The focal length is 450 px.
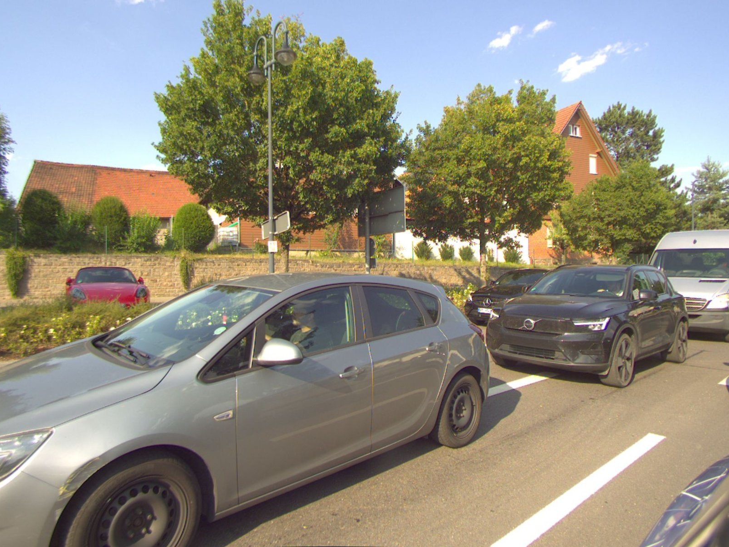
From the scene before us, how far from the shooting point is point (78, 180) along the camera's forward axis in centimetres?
3673

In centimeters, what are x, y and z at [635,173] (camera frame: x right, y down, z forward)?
(1363, -484, 2381)

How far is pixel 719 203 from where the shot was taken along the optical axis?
43.9 meters

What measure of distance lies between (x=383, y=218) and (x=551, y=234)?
22.6m

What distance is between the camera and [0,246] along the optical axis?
18.6 m

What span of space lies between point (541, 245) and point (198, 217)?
25.7 m

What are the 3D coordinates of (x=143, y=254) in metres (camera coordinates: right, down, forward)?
(-10.01, -0.82, 19.81)

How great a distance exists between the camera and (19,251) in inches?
696

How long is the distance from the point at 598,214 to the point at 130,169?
3821 centimetres

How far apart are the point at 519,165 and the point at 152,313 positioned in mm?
17160

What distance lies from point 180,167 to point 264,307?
11.0 metres

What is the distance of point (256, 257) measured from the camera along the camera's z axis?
75.3 ft

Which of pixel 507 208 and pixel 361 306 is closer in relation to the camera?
pixel 361 306

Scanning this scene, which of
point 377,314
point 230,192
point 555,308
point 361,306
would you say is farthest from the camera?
point 230,192

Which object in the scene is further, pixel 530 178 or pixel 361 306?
pixel 530 178

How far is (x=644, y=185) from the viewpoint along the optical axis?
2365cm

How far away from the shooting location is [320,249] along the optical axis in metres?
27.6

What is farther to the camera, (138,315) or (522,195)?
(522,195)

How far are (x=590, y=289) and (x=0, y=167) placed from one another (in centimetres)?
2347

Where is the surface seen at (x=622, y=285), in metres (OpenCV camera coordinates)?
(4.12, 0.18, 7.58)

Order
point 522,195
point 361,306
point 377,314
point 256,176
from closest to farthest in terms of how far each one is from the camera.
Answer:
point 361,306 → point 377,314 → point 256,176 → point 522,195

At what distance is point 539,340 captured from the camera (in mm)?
6331

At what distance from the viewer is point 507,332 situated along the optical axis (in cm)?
670
